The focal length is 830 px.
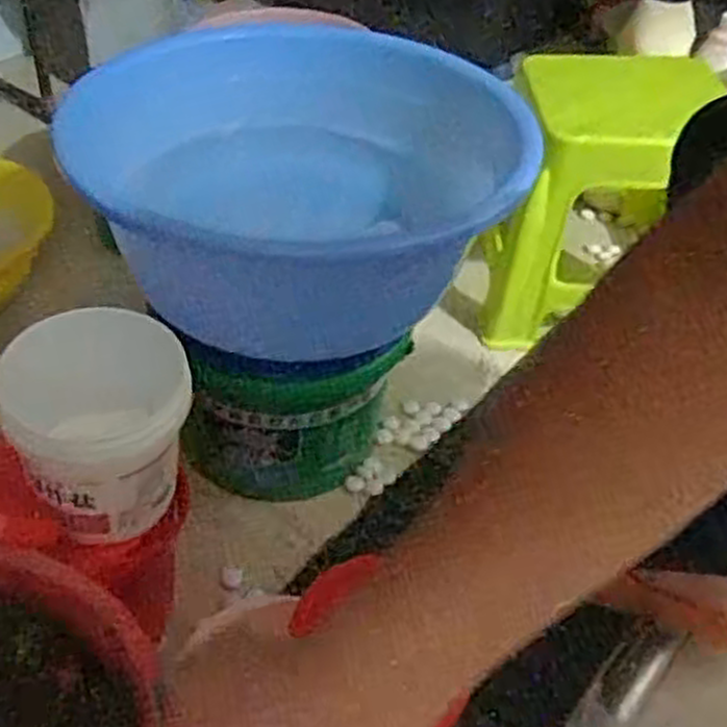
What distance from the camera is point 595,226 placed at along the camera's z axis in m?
1.324

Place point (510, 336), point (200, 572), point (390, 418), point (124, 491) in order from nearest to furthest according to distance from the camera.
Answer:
point (124, 491) → point (200, 572) → point (390, 418) → point (510, 336)

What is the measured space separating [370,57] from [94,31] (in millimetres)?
965

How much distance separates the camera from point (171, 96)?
32.70 inches

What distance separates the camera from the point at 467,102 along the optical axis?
80.0 centimetres

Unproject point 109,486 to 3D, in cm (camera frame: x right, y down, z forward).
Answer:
(-16.7, 8.1, 53.7)

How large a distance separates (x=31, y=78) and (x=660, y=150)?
129.7 centimetres

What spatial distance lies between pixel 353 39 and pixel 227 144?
17.7 centimetres

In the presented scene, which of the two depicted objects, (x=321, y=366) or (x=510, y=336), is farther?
(x=510, y=336)

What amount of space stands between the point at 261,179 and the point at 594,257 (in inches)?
23.81

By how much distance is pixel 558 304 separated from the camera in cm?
106.5

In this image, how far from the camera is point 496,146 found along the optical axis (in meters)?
0.739

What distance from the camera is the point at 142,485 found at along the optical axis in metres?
0.551

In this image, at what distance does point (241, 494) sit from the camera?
34.24 inches

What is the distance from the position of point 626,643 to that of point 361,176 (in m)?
0.513

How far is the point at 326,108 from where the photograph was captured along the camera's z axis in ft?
2.900

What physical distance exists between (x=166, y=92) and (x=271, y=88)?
11.5cm

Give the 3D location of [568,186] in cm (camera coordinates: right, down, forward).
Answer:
(22.5, -19.8, 93.9)

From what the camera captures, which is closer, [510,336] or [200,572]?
[200,572]

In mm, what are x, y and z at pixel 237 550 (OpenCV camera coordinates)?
(-126, 185, 831)

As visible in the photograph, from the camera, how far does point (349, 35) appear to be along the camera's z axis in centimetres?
87.6

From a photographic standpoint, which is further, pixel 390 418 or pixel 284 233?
pixel 390 418

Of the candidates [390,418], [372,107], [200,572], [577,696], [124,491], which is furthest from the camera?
[390,418]
